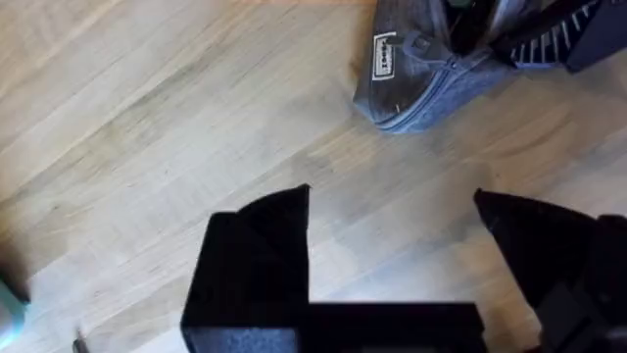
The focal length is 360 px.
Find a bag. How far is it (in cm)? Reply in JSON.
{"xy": [421, 79], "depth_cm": 27.4}
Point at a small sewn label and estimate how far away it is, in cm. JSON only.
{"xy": [384, 49], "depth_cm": 29.4}
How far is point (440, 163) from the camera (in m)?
0.345
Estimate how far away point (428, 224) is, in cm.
35.4
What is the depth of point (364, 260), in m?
0.367
